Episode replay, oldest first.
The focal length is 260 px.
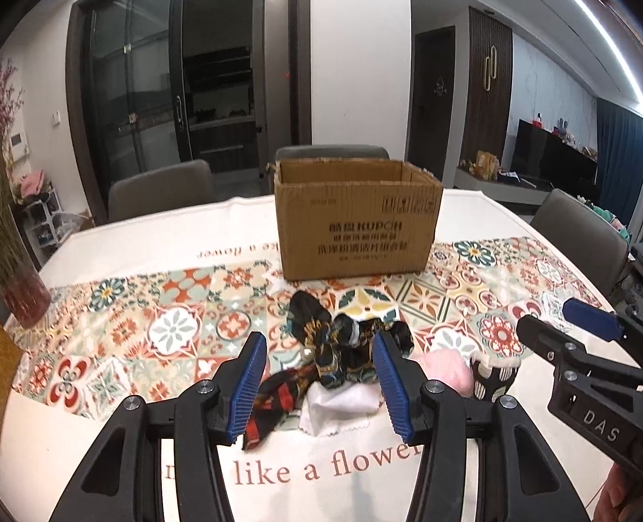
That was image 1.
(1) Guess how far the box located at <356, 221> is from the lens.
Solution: It's roughly 0.340m from the lens.
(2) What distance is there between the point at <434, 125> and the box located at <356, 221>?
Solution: It comes to 3.178m.
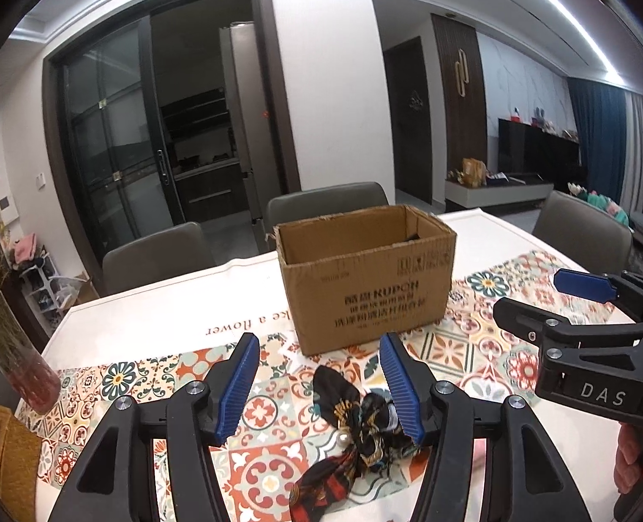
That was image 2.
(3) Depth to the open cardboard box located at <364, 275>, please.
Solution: About 0.305m from the camera.
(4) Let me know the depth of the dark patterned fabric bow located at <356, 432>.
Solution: Estimated at 0.223m.
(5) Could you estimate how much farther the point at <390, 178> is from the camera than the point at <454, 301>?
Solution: Depth difference is 1.108m.
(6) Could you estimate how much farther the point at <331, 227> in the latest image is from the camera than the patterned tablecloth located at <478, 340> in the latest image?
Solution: 0.093m behind.
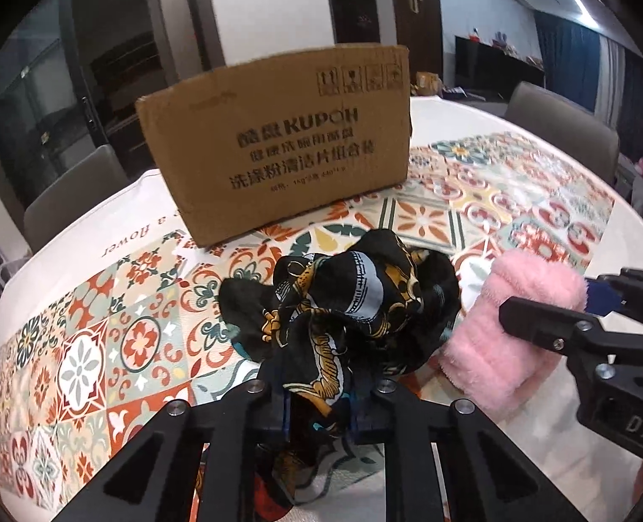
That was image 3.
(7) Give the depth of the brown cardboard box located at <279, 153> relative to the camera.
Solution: 0.197m or so.
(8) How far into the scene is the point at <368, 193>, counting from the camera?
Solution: It's about 0.267m away.
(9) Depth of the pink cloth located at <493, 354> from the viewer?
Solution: Maybe 0.097m.
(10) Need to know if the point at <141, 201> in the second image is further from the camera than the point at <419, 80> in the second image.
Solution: no
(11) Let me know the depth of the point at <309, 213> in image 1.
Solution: I'd say 0.326m.
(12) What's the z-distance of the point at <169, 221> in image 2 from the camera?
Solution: Depth: 1.416m.
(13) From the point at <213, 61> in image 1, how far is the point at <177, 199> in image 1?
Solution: Around 3.172m.
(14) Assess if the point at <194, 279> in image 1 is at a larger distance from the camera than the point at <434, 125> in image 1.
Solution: no
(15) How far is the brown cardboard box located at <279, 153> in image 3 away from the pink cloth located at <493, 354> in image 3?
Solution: They're about 0.201m apart.
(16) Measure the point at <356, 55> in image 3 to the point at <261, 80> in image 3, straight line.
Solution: About 0.079m.
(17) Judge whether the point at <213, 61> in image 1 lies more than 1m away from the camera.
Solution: yes
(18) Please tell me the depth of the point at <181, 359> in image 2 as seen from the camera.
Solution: Approximately 0.371m.
